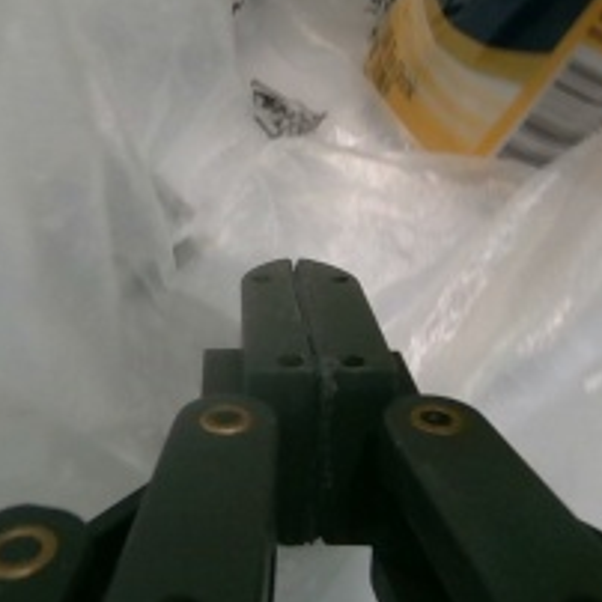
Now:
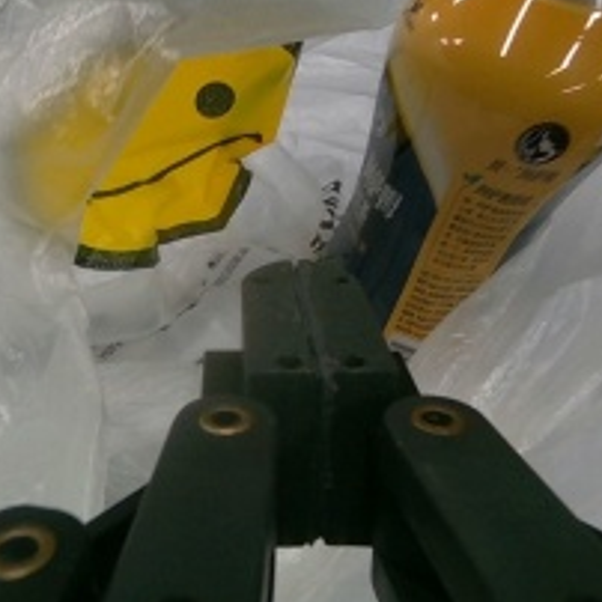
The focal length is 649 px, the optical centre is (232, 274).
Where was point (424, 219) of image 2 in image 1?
moved
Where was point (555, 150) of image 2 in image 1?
moved
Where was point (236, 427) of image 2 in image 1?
on the gripper
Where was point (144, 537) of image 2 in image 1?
on the gripper
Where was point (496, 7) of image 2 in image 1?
out of view
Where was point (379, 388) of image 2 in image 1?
on the gripper
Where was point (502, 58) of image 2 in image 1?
out of view
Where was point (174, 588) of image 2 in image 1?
on the gripper
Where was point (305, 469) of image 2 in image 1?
on the gripper
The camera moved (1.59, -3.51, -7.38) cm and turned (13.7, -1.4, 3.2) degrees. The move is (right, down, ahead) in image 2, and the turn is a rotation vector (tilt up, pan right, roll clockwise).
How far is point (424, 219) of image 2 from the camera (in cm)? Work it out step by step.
Same point in image 1: it moved, so can't triangulate
Estimated depth: about 16.5 cm
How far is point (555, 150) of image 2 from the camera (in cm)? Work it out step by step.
Same point in image 1: it moved, so can't triangulate
Estimated depth: about 14.0 cm
